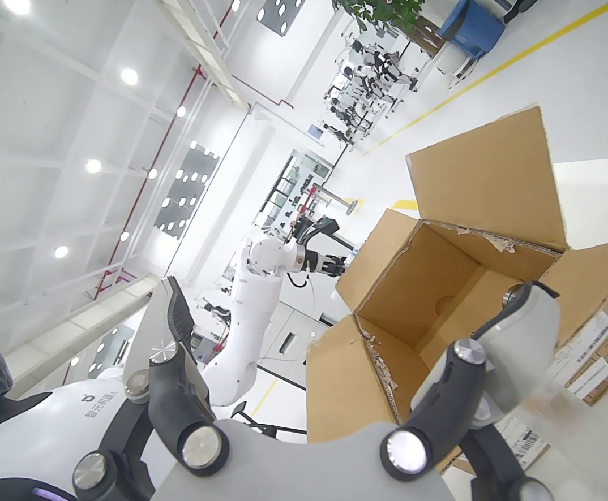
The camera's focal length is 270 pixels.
Q: Camera-wise, point x=173, y=238 or point x=292, y=348, which is closer?
A: point x=292, y=348
Q: How far is point x=55, y=82 from me, looking through this camera?
A: 2.44 m
Q: Range to point x=198, y=57?
A: 3.75 m
Q: What depth would a depth sensor at the camera report for point x=321, y=30?
A: 4.32 m
